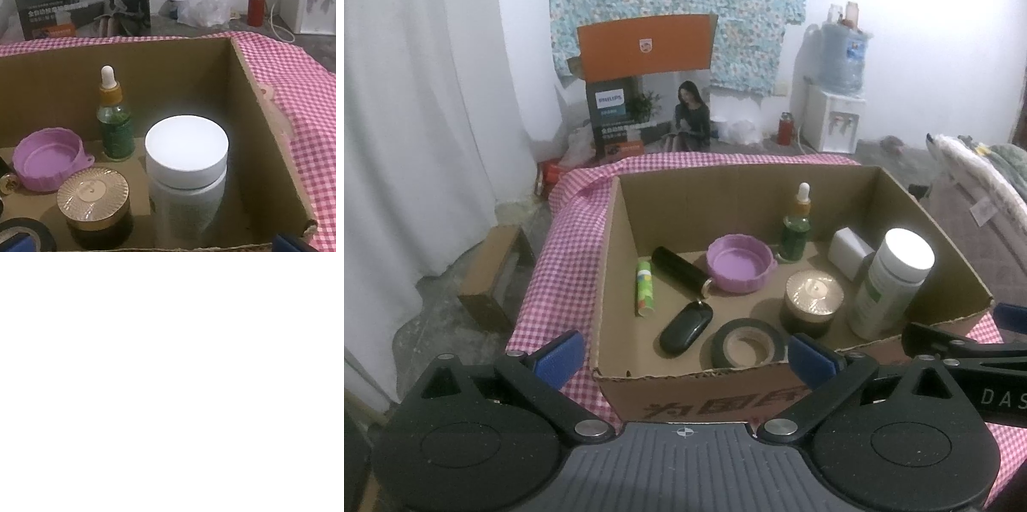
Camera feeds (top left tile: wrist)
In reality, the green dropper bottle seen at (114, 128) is 2.9 centimetres wide.
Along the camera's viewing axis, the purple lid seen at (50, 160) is 35.8 centimetres out.
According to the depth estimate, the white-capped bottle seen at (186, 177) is 20.7 centimetres from the camera.
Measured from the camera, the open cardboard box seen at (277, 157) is 21.1 centimetres away.
